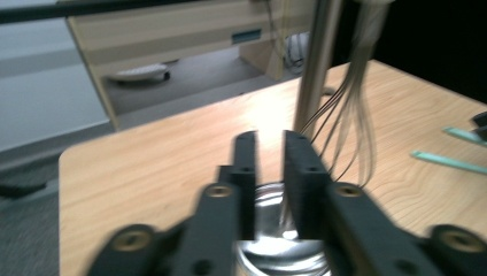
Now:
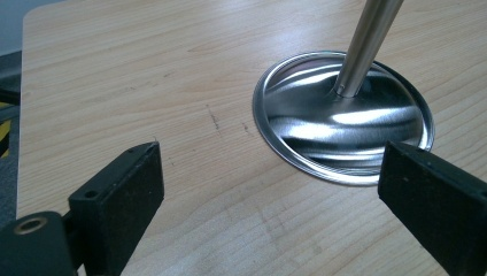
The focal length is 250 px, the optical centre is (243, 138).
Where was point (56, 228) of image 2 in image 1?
on the gripper
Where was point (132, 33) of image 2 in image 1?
[141, 170]
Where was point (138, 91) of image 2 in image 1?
[146, 221]
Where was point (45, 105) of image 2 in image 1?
[78, 235]
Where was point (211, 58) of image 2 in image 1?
[198, 190]
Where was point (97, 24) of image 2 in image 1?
[114, 162]
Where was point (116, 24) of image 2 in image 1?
[129, 162]
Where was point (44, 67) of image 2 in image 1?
[76, 202]
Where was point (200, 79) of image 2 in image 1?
[190, 209]
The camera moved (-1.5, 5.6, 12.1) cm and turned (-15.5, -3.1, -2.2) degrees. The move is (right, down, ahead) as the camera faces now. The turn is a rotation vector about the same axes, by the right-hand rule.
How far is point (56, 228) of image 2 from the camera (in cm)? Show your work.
Same point in image 1: it moves with the camera, so can't triangulate
Depth: about 5.7 cm
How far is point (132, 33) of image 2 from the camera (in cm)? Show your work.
Same point in image 1: (141, 170)
Lens distortion: small
With the camera's turn undone = (141, 170) rotated by (15.5, 3.1, 2.2) degrees = (156, 98)
Disparity in y = 98 - 33 = 65 px
Pixels from centre = 98 - 138 = -40 px
Depth = (focal length * move down - pixels from centre * move ahead) / disparity = (250 * 5.6 - (-40) * 12.1) / 65 = (1400 - (-484)) / 65 = 1884 / 65 = 29.0 cm
